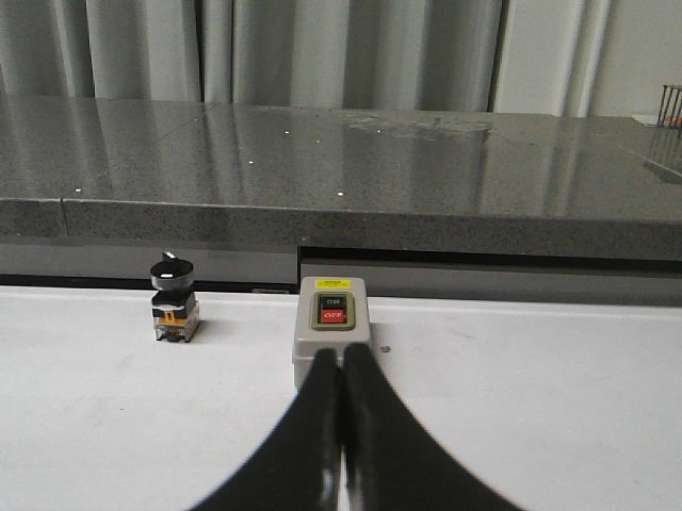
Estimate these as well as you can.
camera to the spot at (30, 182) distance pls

54.0 cm

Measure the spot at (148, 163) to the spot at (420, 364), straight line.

39.8 cm

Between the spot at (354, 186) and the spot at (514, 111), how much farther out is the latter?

50.6 cm

